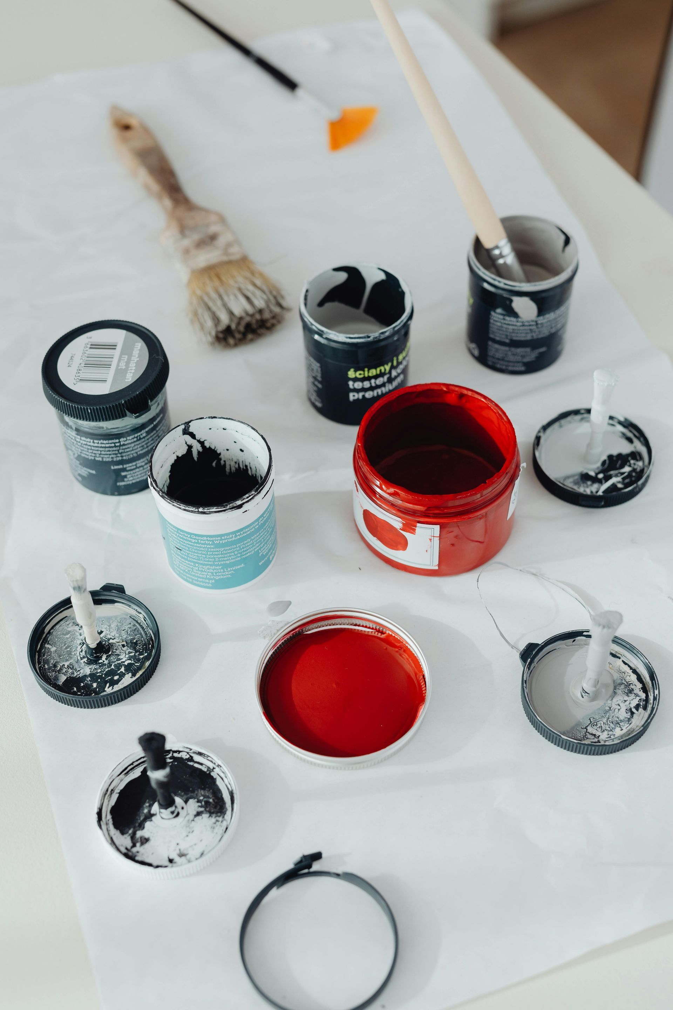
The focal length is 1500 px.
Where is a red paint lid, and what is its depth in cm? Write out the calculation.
Location: (342, 687)
Opposite edges: (257, 689), (427, 683)
Size in pixels = √((427 - 257)² + (689 - 683)²) = 170 px
True size ≈ 7.8 cm
Depth = focal length × true size / size in pixels = 1500 × 7.8 / 170 = 68.8 cm
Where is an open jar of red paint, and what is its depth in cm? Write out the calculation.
Location: (436, 478)
Opposite edges: (432, 573), (440, 383)
Size in pixels = √((440 - 432)² + (573 - 383)²) = 190 px
True size ≈ 9.3 cm
Depth = focal length × true size / size in pixels = 1500 × 9.3 / 190 = 73.4 cm
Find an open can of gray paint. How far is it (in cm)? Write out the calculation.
Location: (355, 337)
Opposite edges: (345, 422), (363, 263)
Size in pixels = √((363 - 345)² + (422 - 263)²) = 160 px
True size ≈ 8.4 cm
Depth = focal length × true size / size in pixels = 1500 × 8.4 / 160 = 78.8 cm
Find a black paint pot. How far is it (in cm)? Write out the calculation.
Location: (109, 402)
Opposite edges: (103, 321), (115, 493)
Size in pixels = √((115 - 103)² + (493 - 321)²) = 172 px
True size ≈ 8.5 cm
Depth = focal length × true size / size in pixels = 1500 × 8.5 / 172 = 74.1 cm
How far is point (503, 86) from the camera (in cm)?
98.2
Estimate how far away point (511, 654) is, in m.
0.705
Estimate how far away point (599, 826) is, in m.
0.653
